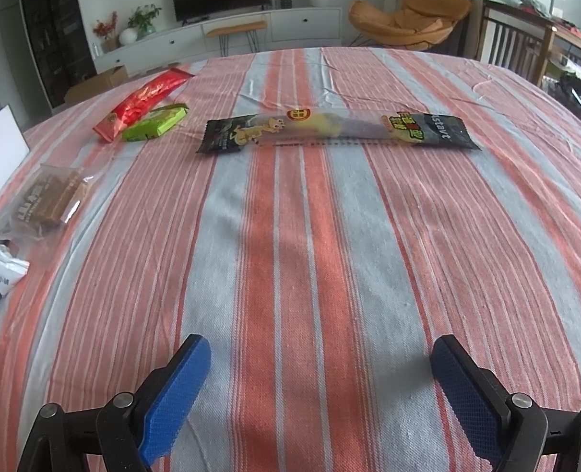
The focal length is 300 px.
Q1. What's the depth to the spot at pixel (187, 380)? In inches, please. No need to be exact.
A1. 4 inches

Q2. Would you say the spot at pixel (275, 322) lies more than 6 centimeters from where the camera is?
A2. yes

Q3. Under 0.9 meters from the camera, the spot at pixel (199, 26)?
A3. no

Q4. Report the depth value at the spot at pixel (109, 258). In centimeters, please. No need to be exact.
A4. 16 centimeters

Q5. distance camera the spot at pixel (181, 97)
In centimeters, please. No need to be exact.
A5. 33 centimeters

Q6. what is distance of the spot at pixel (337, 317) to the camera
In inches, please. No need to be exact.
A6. 5 inches

